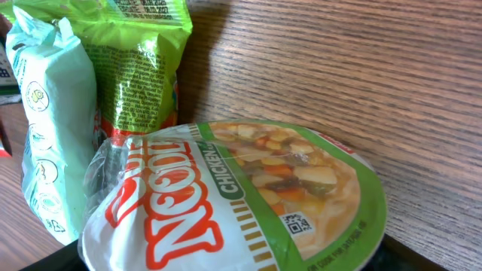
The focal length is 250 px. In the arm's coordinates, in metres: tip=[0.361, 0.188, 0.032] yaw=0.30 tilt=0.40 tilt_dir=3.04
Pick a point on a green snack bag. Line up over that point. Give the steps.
Green snack bag: at (132, 33)
Going straight down, the gripper lands at: (268, 178)
Error right in the image: about -0.063 m
Error up in the image: about 0.074 m
Image right, in the arm's axes = (cos(yaw), sin(yaw)) = (cos(0.30), sin(0.30)) = (0.955, 0.296)
Image up, in the arm's axes = (-sin(yaw), cos(yaw)) = (-0.296, 0.955)
Move = error right * image right + error up * image up = -0.063 * (0.955, 0.296) + 0.074 * (-0.296, 0.955) = (-0.082, 0.052) m
New position = tip + move = (0.361, 0.188) + (-0.082, 0.052) = (0.279, 0.240) m
Length of the move = sqrt((-0.082)^2 + 0.052^2) = 0.097 m
Lined up to begin with (within 0.02 m)? 0.097 >= 0.02, so no
